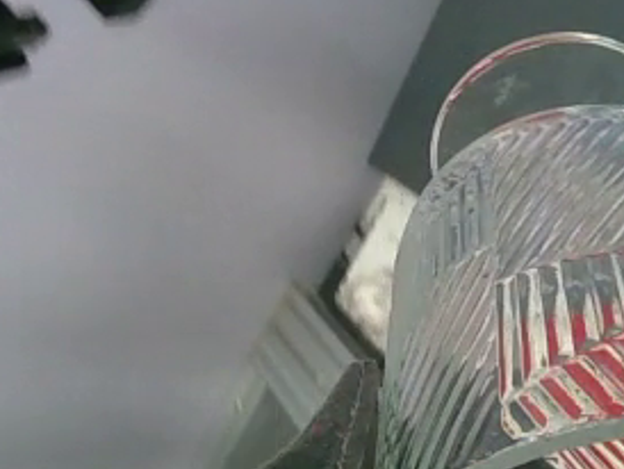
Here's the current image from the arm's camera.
Tell me how far it is between the point at (579, 426) and the point at (322, 376). Use mm.
734 mm
What's the camera depth reading for the point at (342, 171) in mm?
833 mm
What is the direct line distance between the point at (292, 151) and the point at (429, 463) in mm?
706 mm
